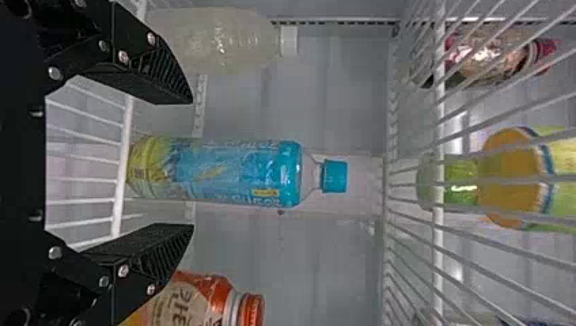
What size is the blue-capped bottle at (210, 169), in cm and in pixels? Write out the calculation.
True span ≈ 19.9 cm
Edge pixels: (128, 165), (345, 178)
Span in the image = √((345 − 128)² + (178 − 165)²) = 217 px
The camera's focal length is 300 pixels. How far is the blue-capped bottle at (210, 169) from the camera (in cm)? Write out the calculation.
Depth = focal length × true span ÷ span in the image = 300 × 19.9 ÷ 217 = 27.5 cm
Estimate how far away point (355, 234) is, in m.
0.428
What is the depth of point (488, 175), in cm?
17.7
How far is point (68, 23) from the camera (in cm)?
10.8
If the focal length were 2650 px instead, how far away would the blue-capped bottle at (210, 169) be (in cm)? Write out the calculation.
Depth = focal length × true span ÷ span in the image = 2650 × 19.9 ÷ 217 = 243.0 cm
